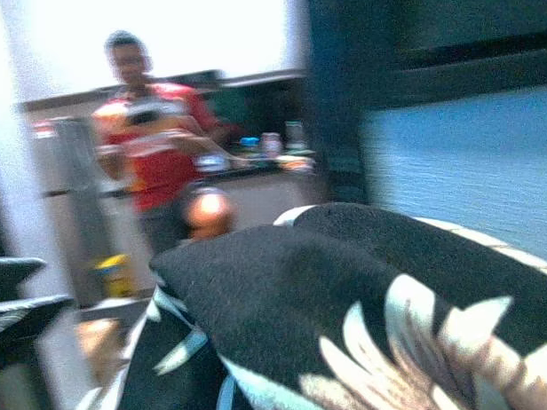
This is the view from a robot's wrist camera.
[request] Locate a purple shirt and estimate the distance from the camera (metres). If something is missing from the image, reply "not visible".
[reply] not visible
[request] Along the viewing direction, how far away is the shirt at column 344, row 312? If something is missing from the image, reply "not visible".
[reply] 0.069 metres.
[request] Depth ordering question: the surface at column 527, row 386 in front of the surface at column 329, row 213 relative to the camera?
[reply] Yes.
